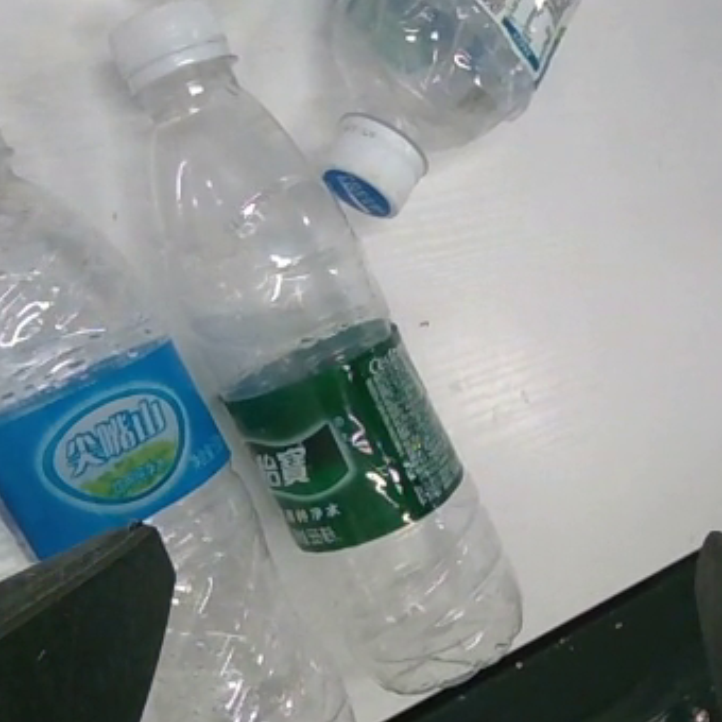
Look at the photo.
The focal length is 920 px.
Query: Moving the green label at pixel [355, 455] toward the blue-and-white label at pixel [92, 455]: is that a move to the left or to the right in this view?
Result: left
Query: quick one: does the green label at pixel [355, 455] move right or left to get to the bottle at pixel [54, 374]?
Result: left
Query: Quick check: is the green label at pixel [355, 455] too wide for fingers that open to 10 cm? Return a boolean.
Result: False
